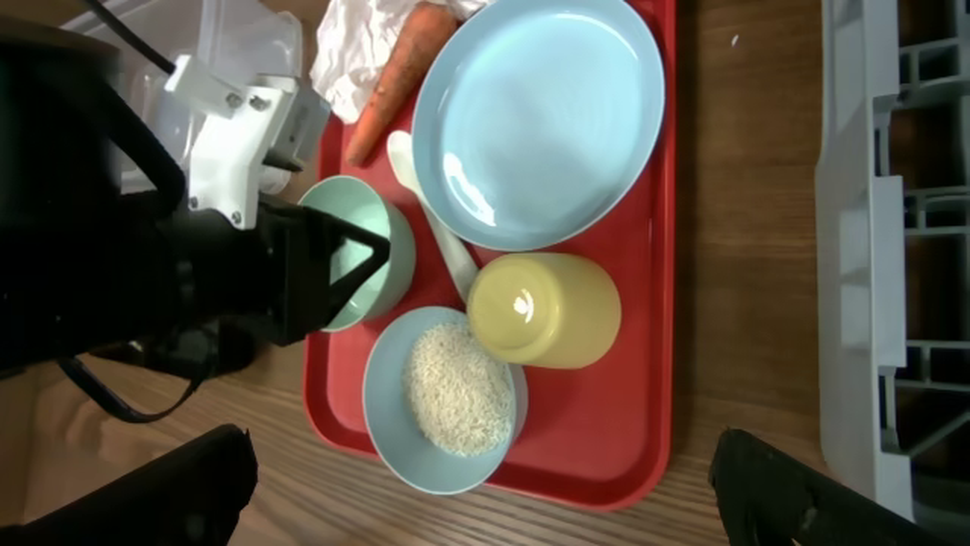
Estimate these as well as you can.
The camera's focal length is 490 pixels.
- If the white tissue located at 358,31 were nudged slightly to the right in the image, would the gap between it and the yellow cup located at 543,301 in the photo shrink?
1. yes
2. no
- 1. yes
- Suppose a person claims the yellow cup located at 543,301 is closer to the lens than the white tissue located at 358,31. Is that person right or wrong?
1. wrong
2. right
- 2. right
- In a camera coordinate system whose z axis points into the scene, would the yellow cup located at 543,301 sit at a higher z than the white tissue located at 358,31?
1. no
2. yes
- 1. no
- In a mirror-image copy of this photo, is the yellow cup located at 543,301 to the right or left of the white tissue located at 358,31?
1. right
2. left
- 2. left
